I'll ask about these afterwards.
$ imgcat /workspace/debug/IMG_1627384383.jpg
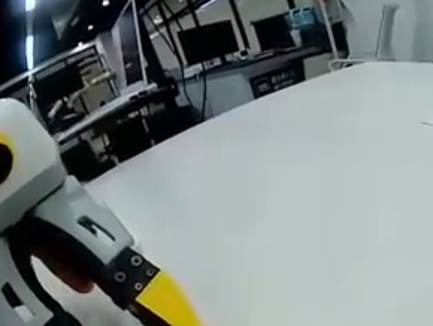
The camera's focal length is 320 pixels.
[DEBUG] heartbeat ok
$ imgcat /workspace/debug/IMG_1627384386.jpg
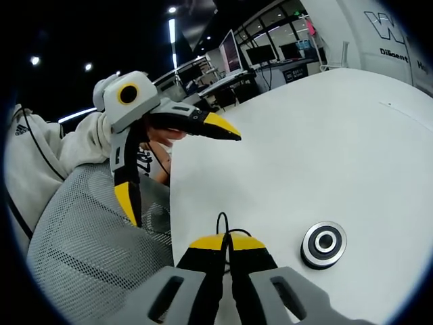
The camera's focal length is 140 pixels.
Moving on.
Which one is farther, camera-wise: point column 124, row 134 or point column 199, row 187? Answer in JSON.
{"estimate": "point column 199, row 187"}

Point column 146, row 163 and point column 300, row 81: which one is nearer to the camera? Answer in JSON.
{"estimate": "point column 300, row 81"}

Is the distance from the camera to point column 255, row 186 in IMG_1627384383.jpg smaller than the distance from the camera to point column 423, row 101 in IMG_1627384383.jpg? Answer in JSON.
{"estimate": true}

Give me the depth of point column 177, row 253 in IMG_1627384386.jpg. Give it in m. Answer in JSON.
{"estimate_m": 0.159}

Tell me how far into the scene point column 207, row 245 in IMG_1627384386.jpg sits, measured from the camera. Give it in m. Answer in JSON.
{"estimate_m": 0.081}

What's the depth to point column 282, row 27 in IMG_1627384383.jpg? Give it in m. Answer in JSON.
{"estimate_m": 3.048}

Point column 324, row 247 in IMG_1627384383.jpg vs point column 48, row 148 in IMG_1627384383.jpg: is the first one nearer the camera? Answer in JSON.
{"estimate": false}

